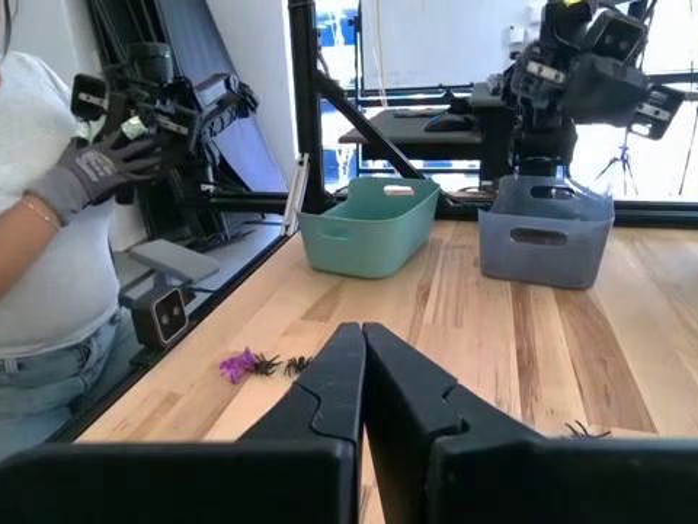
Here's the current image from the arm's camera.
[request] Let's figure out how wide the green tray @ [362, 239] is.
[reply] 16.7 centimetres.
[request] How far off is the green tray @ [362, 239] from whoever took this picture?
[reply] 54.5 centimetres.
